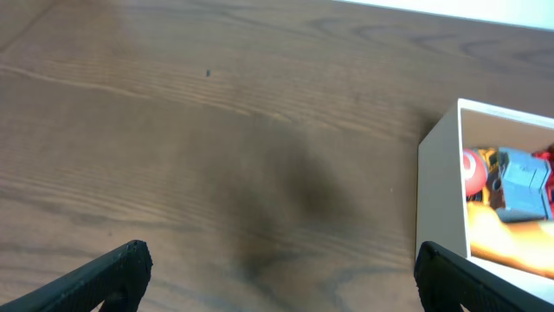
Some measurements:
(1) How far do I shift left or right to line up with the orange toy at 512,243? Give it in cm. Tell me briefly.
Solution: 23.6 cm to the right or so.
(2) Is the red ball on the left or right of the gripper as seen in the photo? Tell me briefly.
Solution: From what I can see, right.
